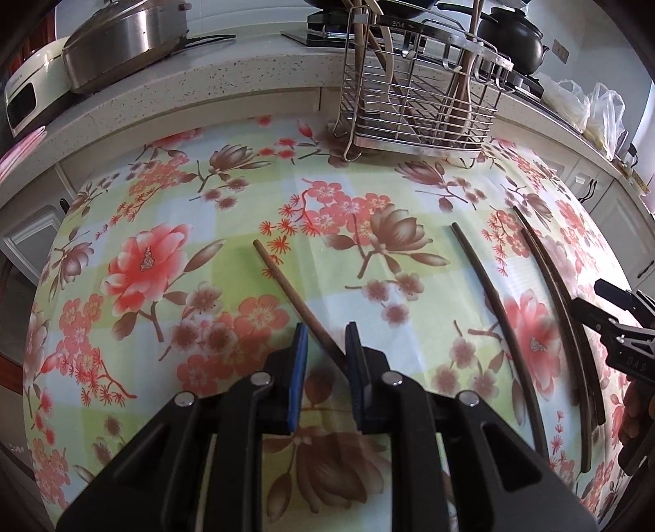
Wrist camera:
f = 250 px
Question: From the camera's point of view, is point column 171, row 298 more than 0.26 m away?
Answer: No

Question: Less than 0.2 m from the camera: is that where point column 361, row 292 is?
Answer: Yes

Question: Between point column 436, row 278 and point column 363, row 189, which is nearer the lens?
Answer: Point column 436, row 278

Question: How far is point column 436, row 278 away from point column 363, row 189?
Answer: 0.098 m

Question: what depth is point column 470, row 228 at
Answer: 0.192 m

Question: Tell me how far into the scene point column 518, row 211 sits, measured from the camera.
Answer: 0.217 m

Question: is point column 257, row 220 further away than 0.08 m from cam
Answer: Yes

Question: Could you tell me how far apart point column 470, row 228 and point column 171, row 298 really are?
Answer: 0.238 m

